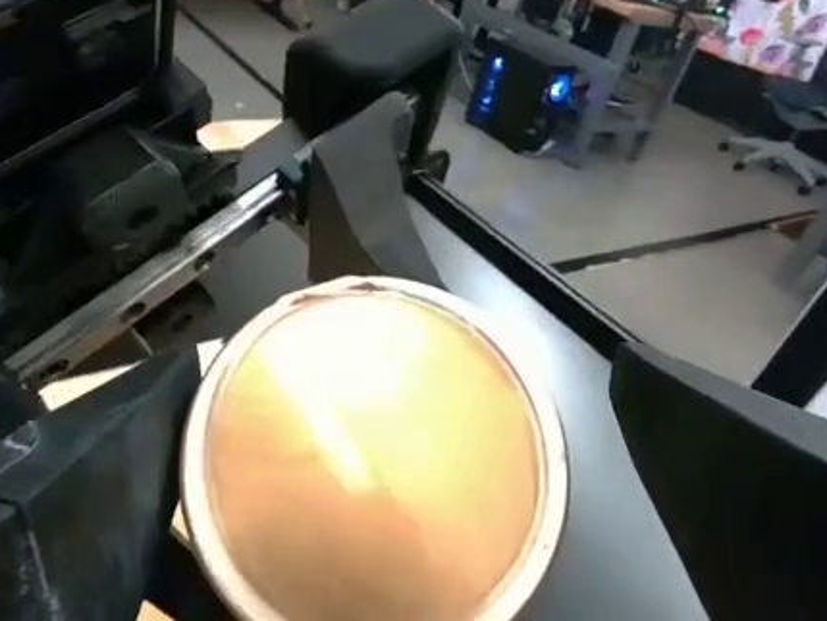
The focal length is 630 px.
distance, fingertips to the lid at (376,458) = 0.7 in
